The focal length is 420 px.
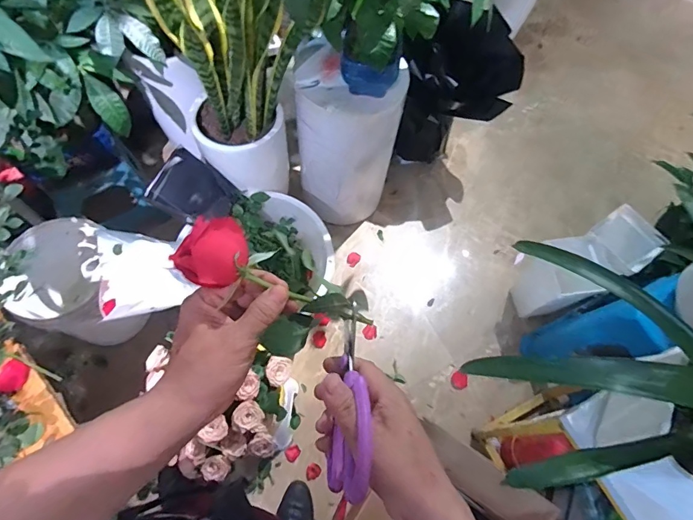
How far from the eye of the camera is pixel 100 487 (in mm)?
296

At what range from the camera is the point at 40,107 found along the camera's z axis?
89.1cm

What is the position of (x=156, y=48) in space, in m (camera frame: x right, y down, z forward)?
(-0.432, -0.481, 0.962)

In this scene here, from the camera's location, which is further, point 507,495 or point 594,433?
point 507,495

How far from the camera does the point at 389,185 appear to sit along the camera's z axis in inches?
62.52

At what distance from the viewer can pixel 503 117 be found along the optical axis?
5.686 feet

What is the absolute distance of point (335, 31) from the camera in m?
0.85

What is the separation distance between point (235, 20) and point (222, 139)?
42.0cm

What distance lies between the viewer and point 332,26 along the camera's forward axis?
0.84 meters

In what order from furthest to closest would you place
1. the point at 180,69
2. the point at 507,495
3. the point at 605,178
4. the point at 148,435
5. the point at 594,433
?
1. the point at 605,178
2. the point at 180,69
3. the point at 507,495
4. the point at 594,433
5. the point at 148,435

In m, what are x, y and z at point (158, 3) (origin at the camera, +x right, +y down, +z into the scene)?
(-0.377, -0.515, 0.847)

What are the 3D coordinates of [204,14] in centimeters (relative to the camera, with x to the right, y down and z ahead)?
(-29.2, -50.6, 87.3)

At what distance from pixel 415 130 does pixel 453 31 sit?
1.031ft

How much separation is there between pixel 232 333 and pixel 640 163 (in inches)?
68.16

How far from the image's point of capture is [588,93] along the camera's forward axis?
1729 millimetres

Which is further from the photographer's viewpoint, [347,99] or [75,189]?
[75,189]

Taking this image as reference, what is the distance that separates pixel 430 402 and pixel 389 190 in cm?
75.4

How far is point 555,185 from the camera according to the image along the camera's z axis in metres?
1.62

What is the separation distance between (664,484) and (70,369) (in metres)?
1.43

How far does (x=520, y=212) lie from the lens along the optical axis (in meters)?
1.52

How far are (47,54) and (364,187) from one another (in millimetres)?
884

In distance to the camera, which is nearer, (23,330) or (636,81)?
(23,330)

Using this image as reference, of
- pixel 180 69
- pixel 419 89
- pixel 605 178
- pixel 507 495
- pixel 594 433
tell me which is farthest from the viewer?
pixel 605 178
